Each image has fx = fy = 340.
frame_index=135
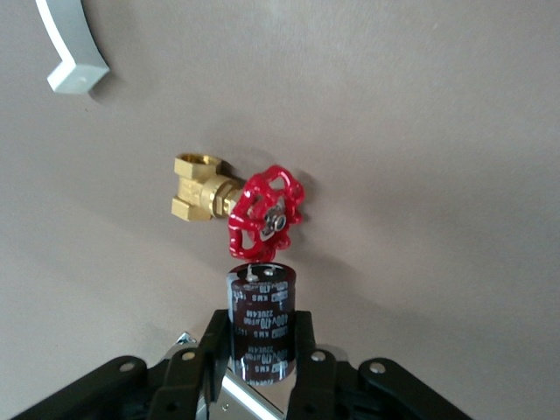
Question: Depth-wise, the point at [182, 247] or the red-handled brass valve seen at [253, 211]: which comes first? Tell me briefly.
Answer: The red-handled brass valve seen at [253, 211].

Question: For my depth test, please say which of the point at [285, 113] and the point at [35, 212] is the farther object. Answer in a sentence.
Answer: I'd go with the point at [35, 212].

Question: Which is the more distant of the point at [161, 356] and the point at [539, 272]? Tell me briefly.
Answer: The point at [161, 356].

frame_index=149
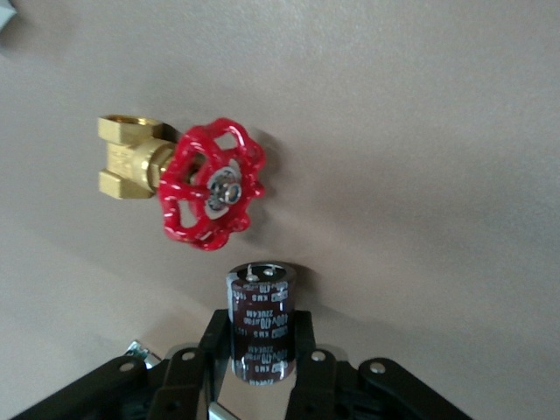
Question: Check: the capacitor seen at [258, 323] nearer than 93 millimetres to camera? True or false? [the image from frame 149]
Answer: False.

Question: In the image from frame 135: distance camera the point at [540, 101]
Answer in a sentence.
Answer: Its depth is about 144 millimetres.

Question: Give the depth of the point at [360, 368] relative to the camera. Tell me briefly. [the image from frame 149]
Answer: Looks like 110 millimetres.

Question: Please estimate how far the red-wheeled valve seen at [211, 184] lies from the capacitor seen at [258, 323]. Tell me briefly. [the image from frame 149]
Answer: 59 millimetres or so.

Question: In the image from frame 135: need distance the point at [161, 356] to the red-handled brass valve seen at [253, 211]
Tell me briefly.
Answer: Roughly 182 millimetres.

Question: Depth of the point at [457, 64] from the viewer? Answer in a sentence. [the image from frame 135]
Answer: It's roughly 150 millimetres from the lens.

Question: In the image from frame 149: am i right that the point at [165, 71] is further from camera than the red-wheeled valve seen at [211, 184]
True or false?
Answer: True.

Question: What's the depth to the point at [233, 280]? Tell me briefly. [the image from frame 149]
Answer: Approximately 143 millimetres.

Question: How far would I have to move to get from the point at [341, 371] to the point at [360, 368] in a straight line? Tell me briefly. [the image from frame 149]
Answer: Best guess: 10 millimetres.

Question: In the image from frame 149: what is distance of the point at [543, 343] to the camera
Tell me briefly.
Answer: Somewhere near 145 millimetres.

